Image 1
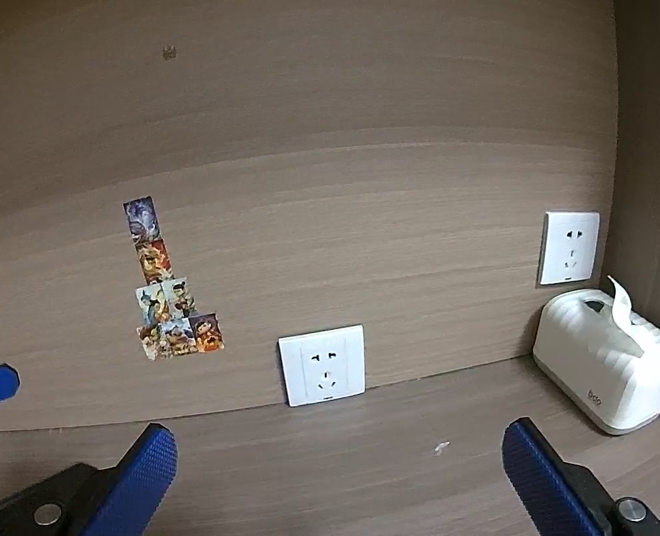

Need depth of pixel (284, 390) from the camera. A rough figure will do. 421 millimetres
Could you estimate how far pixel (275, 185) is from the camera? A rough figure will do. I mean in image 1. 343 millimetres
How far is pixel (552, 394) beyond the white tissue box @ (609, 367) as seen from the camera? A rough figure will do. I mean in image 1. 76 millimetres
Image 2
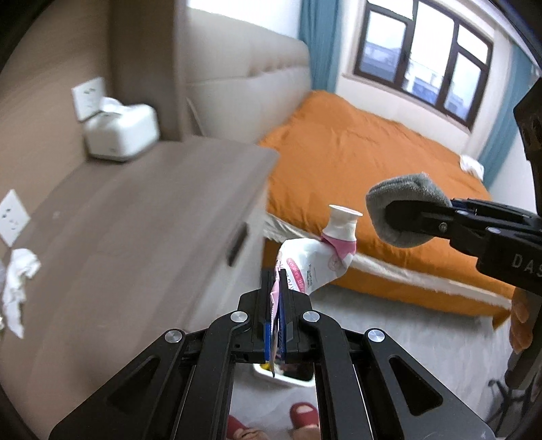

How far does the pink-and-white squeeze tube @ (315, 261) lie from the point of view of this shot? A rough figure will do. 154 millimetres
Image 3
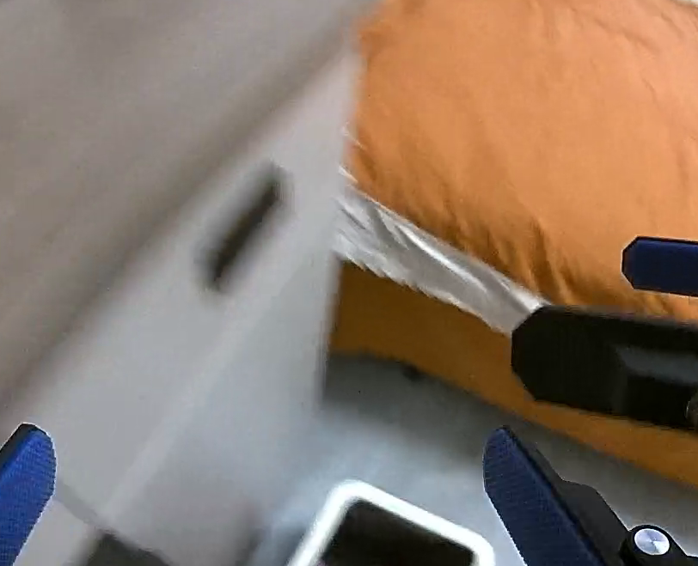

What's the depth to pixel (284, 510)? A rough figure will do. 832 millimetres
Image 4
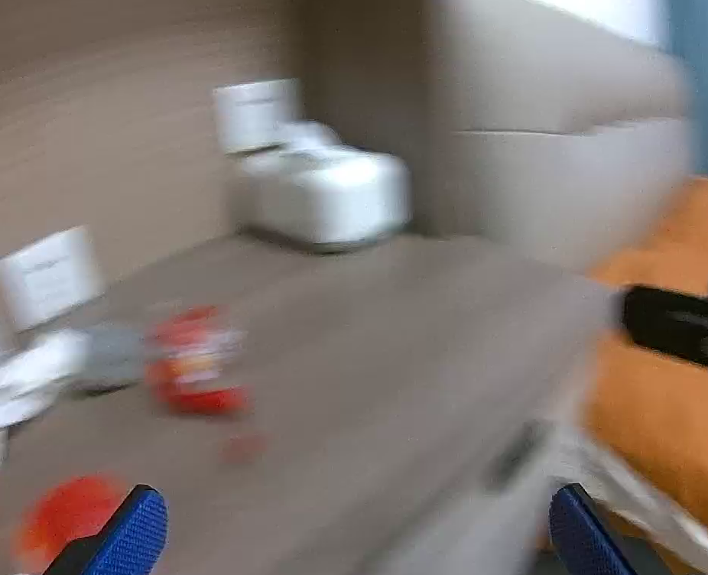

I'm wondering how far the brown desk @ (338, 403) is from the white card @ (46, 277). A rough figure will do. 356 millimetres
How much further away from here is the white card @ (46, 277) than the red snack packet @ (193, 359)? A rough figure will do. 132 millimetres
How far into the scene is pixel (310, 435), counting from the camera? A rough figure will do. 272 millimetres
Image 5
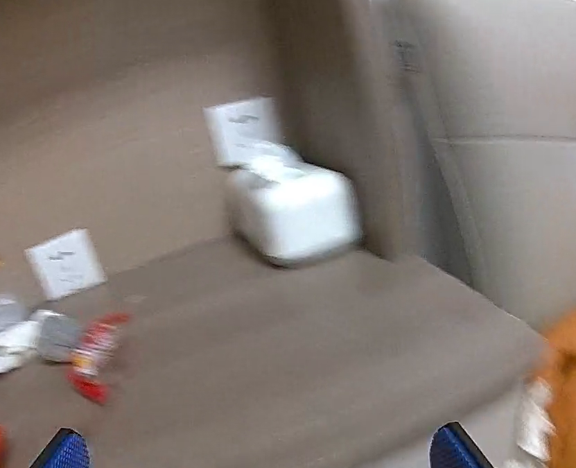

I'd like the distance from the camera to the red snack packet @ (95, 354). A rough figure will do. 327 millimetres
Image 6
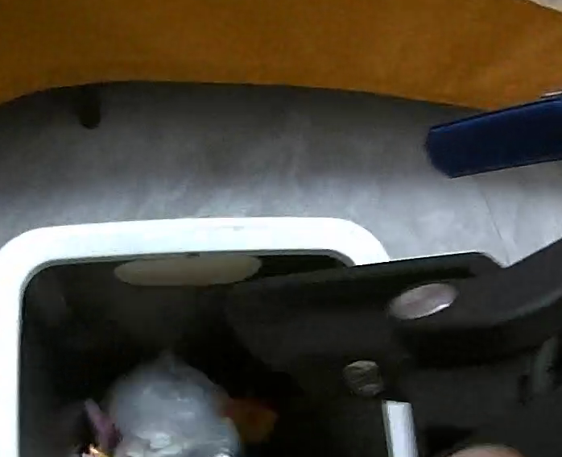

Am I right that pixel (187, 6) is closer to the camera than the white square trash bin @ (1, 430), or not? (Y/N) N
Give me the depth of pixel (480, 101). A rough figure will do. 627 millimetres
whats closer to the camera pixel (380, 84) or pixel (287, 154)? pixel (380, 84)
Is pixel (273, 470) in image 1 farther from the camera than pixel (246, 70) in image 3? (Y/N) Y
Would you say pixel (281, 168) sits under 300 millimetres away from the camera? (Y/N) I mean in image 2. N
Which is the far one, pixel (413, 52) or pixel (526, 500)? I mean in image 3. pixel (413, 52)
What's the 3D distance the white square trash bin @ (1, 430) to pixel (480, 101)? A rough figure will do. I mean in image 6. 656 millimetres
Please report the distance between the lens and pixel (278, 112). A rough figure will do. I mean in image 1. 320 millimetres
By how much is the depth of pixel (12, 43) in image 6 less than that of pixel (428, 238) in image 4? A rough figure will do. 132 millimetres
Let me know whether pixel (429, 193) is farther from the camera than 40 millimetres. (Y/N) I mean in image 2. Y
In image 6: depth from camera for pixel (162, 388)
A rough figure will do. 395 millimetres
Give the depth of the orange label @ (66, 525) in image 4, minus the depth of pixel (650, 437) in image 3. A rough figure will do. -544 millimetres
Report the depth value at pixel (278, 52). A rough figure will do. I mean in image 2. 836 millimetres
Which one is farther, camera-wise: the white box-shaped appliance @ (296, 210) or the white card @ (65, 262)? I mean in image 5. the white card
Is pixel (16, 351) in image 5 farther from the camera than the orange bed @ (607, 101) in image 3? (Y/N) N
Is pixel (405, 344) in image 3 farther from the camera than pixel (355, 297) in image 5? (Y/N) Y
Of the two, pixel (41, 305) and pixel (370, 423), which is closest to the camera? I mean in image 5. pixel (370, 423)
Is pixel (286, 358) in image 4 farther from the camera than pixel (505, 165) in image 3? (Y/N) N
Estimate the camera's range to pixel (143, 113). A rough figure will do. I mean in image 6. 656 millimetres
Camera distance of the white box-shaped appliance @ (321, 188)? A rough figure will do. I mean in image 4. 468 millimetres
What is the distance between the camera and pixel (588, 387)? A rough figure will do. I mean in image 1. 342 millimetres
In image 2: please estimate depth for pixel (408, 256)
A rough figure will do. 630 millimetres
